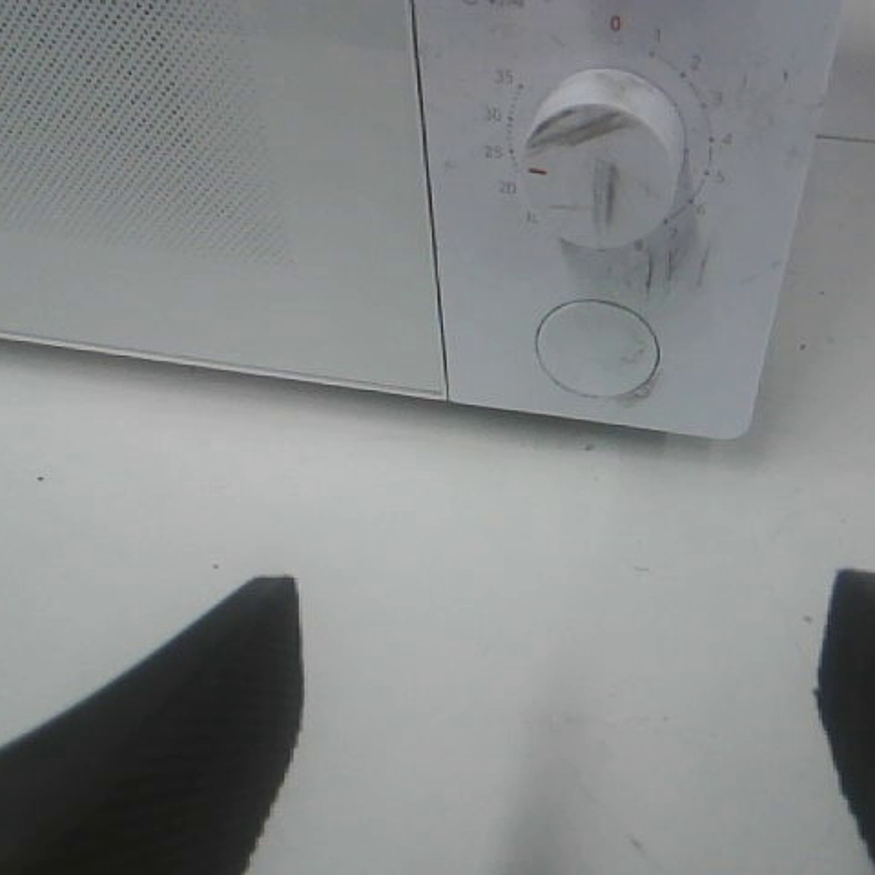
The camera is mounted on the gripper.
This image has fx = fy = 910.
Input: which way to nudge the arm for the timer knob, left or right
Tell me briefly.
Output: My answer: right.
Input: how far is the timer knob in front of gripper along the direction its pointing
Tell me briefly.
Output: The timer knob: 106 millimeters.
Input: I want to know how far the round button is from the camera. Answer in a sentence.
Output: It's 258 millimeters away.
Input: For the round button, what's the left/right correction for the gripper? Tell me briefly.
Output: Should be 14 millimeters to the right.
